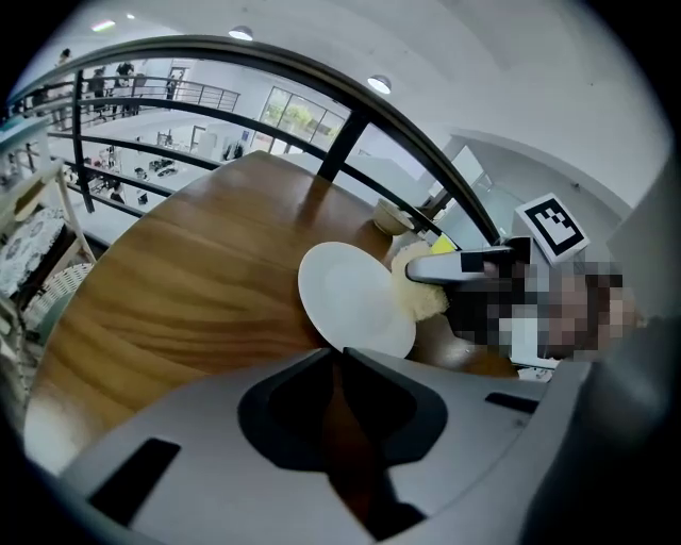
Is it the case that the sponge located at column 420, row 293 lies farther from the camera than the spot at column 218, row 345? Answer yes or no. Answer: Yes.
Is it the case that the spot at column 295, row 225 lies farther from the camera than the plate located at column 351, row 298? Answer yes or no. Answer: Yes.
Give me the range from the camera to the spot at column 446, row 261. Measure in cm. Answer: Roughly 13.8 cm.
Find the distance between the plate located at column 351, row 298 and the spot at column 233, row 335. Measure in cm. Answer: About 11.3 cm.
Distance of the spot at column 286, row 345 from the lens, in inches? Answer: 4.3 in, roughly.
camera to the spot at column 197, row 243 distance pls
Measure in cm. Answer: Estimated at 11.7 cm.
